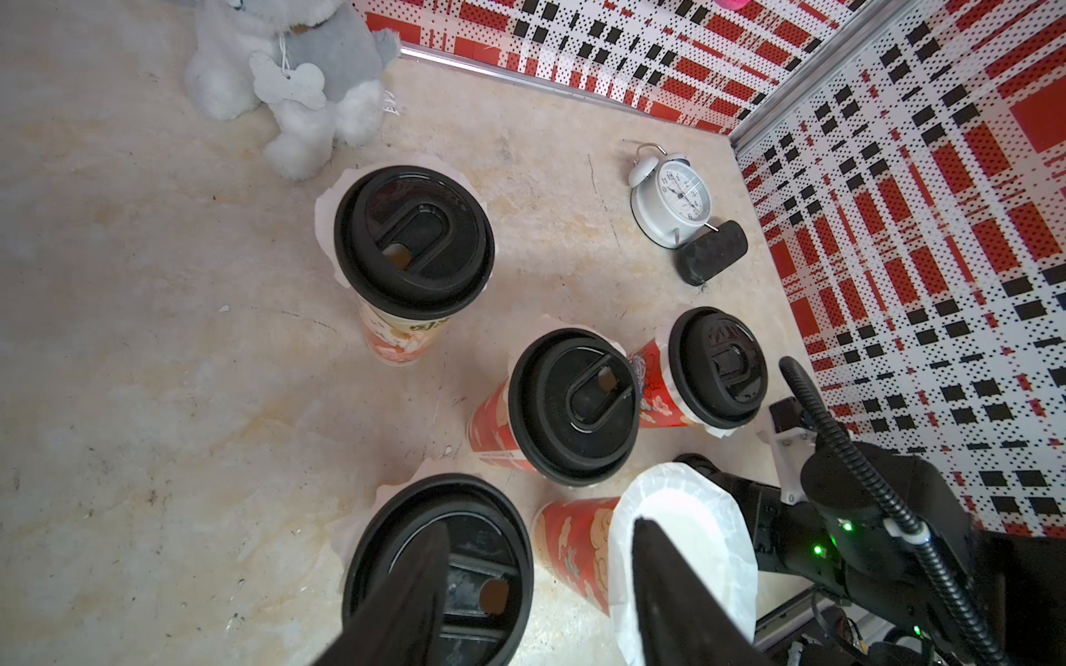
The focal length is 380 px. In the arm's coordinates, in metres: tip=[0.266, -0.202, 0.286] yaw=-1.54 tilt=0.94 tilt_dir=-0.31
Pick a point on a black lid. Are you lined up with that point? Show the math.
Black lid: pixel (412, 232)
Where the gripper would land if lowered straight down: (456, 520)
Error right in the image ≈ -0.036 m
Error up in the image ≈ 0.135 m
Image right, in the arm's axes = (cos(yaw), sin(yaw)) = (cos(-1.54), sin(-1.54)) = (0.031, -1.000)
Image up, in the arm's axes = (-sin(yaw), cos(yaw)) = (1.000, 0.031)
Move = error right · image right + error up · image up = -0.036 · (0.031, -1.000) + 0.135 · (1.000, 0.031) = (0.134, 0.040) m
Goal = tip + move = (0.266, -0.202) + (0.134, 0.040) = (0.400, -0.162) m
Length of the move = √(0.134² + 0.040²) = 0.140 m
Lined up (within 0.02 m)? 0.140 ≥ 0.02, so no
